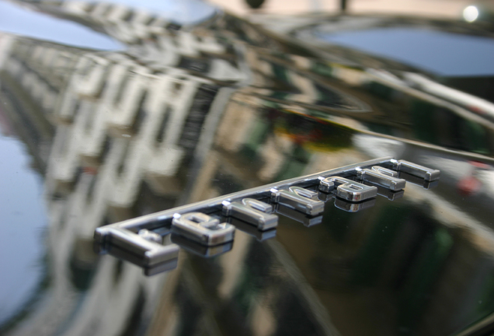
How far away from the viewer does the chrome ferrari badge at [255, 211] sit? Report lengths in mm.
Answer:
About 294 millimetres from the camera.
